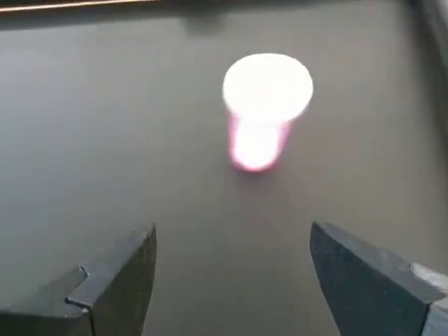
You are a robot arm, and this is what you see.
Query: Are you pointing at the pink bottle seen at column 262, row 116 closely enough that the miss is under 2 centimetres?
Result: No
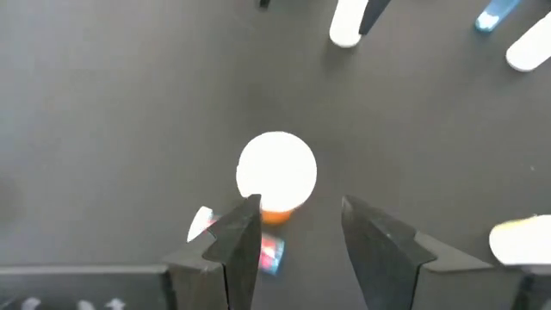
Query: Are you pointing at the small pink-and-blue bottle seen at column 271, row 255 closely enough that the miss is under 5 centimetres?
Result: No
